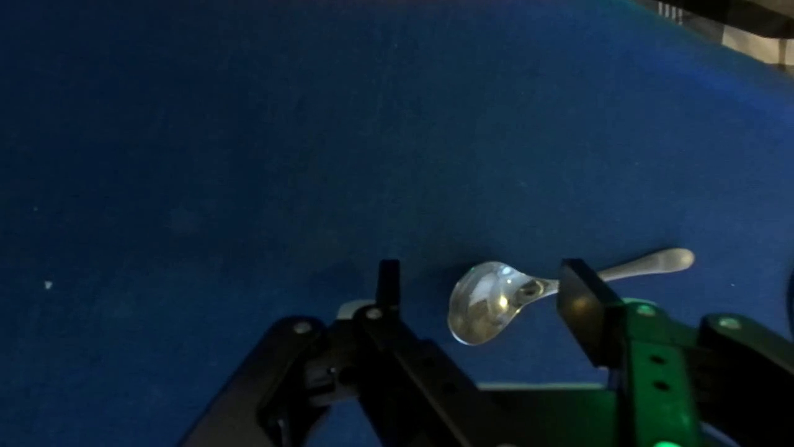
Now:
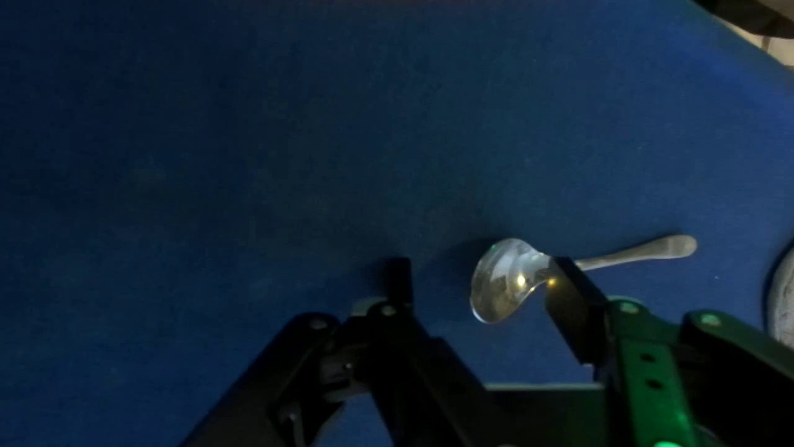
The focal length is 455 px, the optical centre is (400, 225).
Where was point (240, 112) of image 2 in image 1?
[256, 163]
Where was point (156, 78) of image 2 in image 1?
[185, 140]
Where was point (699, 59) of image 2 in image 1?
[690, 77]
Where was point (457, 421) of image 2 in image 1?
on the gripper
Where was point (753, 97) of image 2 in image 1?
[752, 106]
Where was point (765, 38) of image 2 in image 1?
[783, 37]
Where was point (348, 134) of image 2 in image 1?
[351, 174]
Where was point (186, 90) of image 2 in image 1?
[210, 148]
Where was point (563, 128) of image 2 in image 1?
[555, 153]
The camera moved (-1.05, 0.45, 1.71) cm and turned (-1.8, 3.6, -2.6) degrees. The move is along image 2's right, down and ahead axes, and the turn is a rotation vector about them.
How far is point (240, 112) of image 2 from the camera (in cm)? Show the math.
In image 1: (256, 163)
Lens distortion: small
Without the rotation = (256, 163) rotated by (1.8, -3.6, 2.6) degrees = (226, 140)
Parallax in y = 140 - 112 = 28 px
Pixels from centre = 140 - 225 = -85 px
Depth = (focal length * move down - pixels from centre * move ahead) / parallax = (455 * 0.45 - (-85) * 1.71) / 28 = (204.75 - (-145.35)) / 28 = 350.1 / 28 = 12.5 cm
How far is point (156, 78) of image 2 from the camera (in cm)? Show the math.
In image 1: (185, 140)
Lens distortion: small
Without the rotation = (185, 140) rotated by (1.8, -3.6, 2.6) degrees = (152, 111)
Parallax in y = 111 - 78 = 33 px
Pixels from centre = 111 - 225 = -114 px
Depth = (focal length * move down - pixels from centre * move ahead) / parallax = (455 * 0.45 - (-114) * 1.71) / 33 = (204.75 - (-194.94)) / 33 = 399.69 / 33 = 12.1 cm
